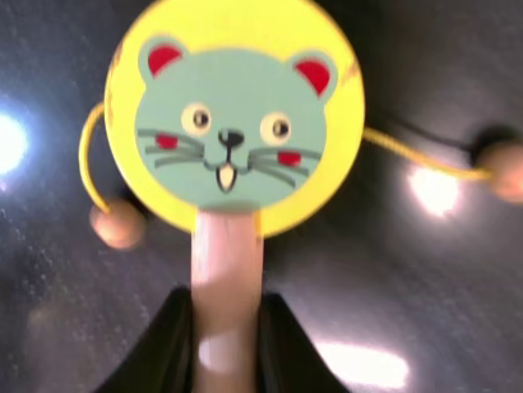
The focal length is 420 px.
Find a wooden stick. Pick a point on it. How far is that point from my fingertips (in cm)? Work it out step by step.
Where the fingertips would meet: at (233, 291), depth ≈ 9.8 cm
Wooden stick: at (226, 241), depth ≈ 8.7 cm
Ahead = object depth - fingertip depth = 8.7 - 9.8 = -1.1 cm
Right of the fingertips ≈ -0.1 cm
Down from the fingertips ≈ -1.3 cm
Total distance = sqrt(ahead^2 + right^2 + down^2) = sqrt((-1.1)^2 + (-0.1)^2 + (-1.3)^2) = 1.7 cm
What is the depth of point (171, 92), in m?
0.085
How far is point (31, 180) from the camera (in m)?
0.132
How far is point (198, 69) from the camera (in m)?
0.084
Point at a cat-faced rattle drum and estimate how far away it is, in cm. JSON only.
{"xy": [232, 106], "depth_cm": 8.5}
